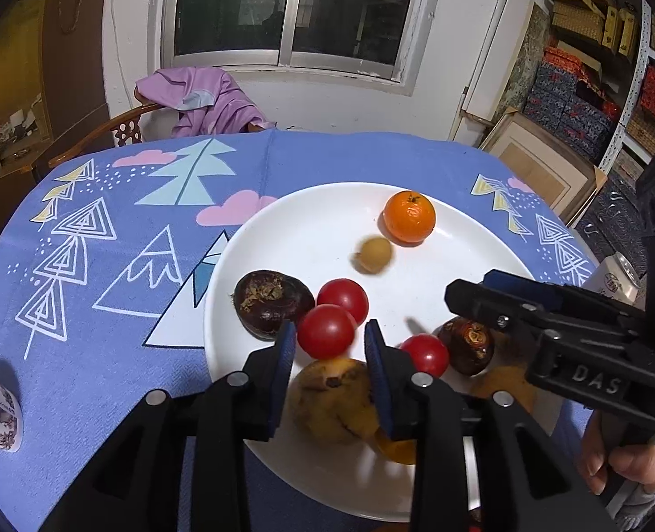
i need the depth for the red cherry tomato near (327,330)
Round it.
5 inches
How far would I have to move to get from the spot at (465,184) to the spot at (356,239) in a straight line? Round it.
9 inches
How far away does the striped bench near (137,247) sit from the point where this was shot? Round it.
no striped bench in this image
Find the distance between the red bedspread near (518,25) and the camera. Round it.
can't see any red bedspread
